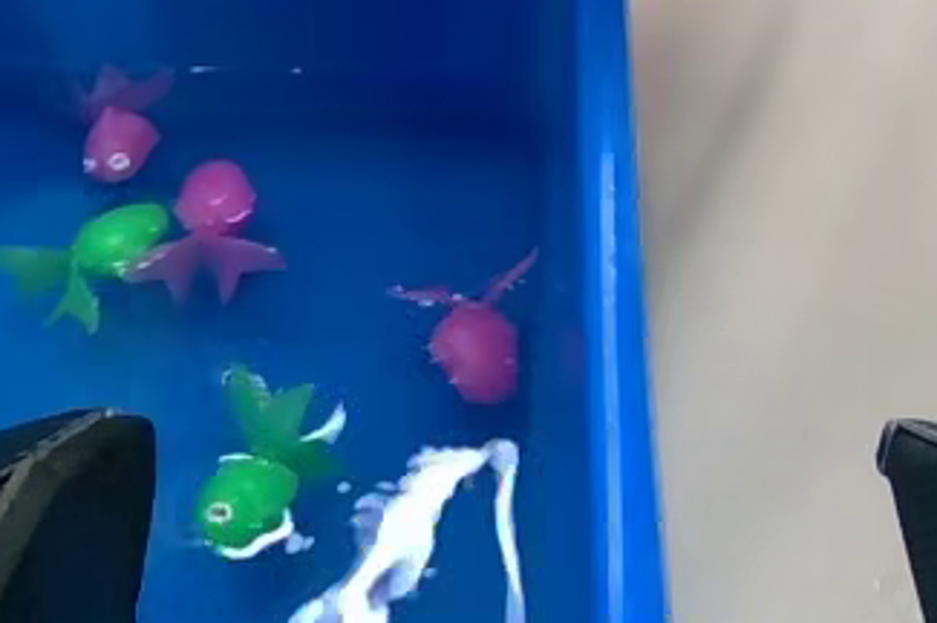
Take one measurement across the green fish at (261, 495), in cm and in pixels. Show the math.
Physical span ~ 3.4 cm
Endpoints: (246, 558), (287, 390)
Span in the image = sqrt((287 - 246)**2 + (558 - 390)**2) = 173 px
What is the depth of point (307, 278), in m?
0.238
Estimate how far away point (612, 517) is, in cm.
15.5
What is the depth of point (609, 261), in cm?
18.1
